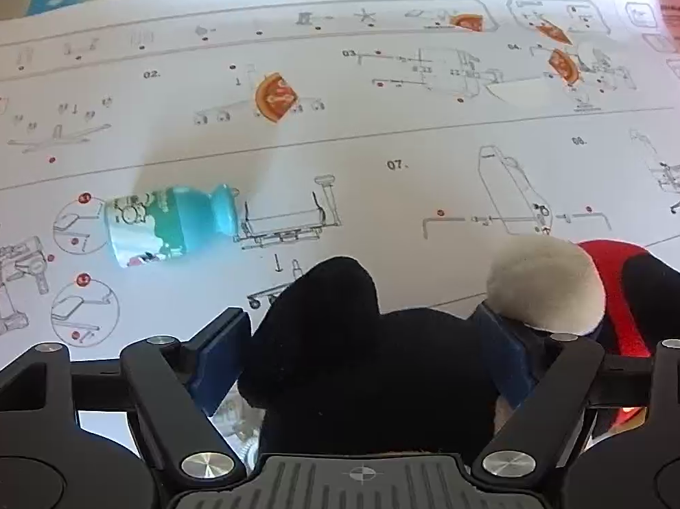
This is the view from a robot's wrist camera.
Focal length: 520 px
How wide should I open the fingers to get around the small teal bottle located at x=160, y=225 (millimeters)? I'd estimate 31 mm.
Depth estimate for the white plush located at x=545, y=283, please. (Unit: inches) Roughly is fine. Depth: 5 in.
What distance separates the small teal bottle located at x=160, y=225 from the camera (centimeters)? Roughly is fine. 22 cm, roughly.
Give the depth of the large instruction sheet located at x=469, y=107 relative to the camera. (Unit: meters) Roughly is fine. It's 0.33 m away.
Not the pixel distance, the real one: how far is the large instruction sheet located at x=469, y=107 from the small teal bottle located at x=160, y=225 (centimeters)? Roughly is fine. About 21 cm apart.
